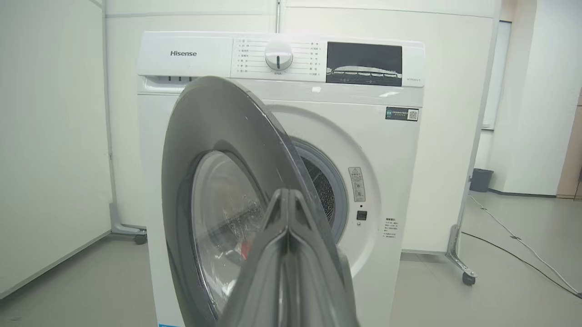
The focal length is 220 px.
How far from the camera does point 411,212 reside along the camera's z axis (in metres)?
1.116

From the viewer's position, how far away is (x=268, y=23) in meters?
0.993

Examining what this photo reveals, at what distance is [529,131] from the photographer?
2495 millimetres

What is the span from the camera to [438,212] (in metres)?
1.114

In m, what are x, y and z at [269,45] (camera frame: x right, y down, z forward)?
(-0.042, -0.258, 0.439)

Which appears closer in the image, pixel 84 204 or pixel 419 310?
pixel 419 310

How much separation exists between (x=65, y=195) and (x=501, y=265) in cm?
220.3

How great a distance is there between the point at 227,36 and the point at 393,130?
39.5 cm

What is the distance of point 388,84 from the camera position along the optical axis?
44.1 cm

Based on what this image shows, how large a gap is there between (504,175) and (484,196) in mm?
372

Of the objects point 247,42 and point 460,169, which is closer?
point 247,42

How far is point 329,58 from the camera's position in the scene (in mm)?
444

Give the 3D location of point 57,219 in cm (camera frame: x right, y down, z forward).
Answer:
(-96.1, 18.1, 87.0)

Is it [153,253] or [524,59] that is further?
[524,59]

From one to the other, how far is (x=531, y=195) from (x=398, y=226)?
145.81 inches

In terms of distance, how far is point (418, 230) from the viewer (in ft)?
3.737

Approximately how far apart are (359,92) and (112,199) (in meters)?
1.359

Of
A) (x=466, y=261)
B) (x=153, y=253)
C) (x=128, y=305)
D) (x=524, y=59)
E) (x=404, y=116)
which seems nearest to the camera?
(x=404, y=116)

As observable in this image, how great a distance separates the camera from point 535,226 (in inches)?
68.74

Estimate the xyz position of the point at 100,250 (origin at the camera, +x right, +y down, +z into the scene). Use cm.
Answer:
(-96.6, 38.6, 109.3)

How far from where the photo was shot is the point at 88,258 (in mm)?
1022

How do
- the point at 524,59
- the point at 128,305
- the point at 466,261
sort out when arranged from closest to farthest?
the point at 128,305
the point at 466,261
the point at 524,59

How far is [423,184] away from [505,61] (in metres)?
2.923
